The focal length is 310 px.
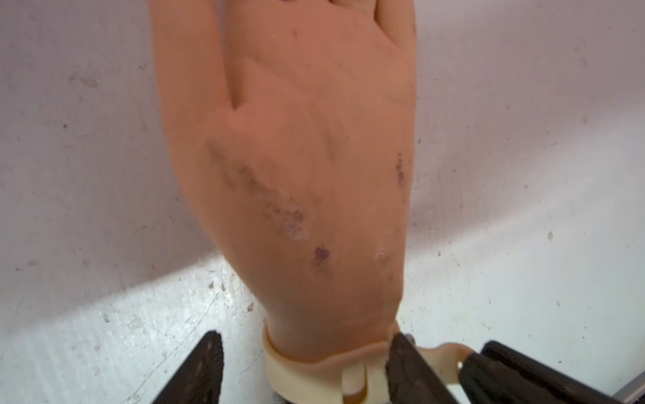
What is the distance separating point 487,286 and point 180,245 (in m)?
0.17

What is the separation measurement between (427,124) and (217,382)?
12.5 cm

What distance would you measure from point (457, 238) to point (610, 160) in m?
0.13

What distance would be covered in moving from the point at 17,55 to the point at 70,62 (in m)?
0.01

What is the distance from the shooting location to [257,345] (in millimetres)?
140

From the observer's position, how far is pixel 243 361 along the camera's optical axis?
5.47 inches

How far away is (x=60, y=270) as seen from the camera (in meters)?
0.10

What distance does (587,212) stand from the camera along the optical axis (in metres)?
0.22

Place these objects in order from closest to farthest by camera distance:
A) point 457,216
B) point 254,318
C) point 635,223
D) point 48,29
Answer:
1. point 48,29
2. point 254,318
3. point 457,216
4. point 635,223

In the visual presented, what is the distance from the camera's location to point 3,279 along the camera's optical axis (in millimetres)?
92

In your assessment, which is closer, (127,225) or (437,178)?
(127,225)

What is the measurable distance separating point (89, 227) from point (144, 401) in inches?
2.82

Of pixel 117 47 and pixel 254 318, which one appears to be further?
pixel 254 318

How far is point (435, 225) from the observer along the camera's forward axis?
0.533 ft

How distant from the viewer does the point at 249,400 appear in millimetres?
146

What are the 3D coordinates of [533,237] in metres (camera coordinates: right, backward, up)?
(0.126, -0.199, -0.019)

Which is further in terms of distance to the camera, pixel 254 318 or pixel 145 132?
pixel 254 318

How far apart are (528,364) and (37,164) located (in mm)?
169

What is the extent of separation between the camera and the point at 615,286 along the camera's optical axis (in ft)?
0.85

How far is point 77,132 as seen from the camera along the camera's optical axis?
8.8 centimetres

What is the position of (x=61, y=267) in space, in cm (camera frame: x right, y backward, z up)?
(-8.7, -9.8, -2.0)

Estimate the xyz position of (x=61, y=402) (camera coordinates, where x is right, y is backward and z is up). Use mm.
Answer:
(-96, -110, -68)

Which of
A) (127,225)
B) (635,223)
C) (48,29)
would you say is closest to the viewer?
(48,29)
